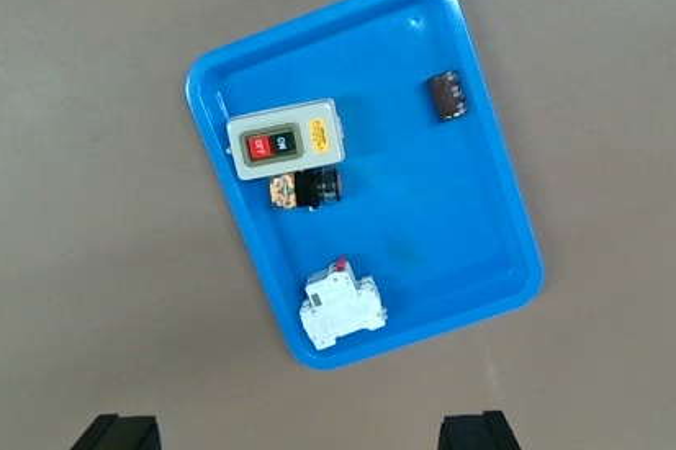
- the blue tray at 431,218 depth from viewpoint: 25.1 inches
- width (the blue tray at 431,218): 10.3 inches
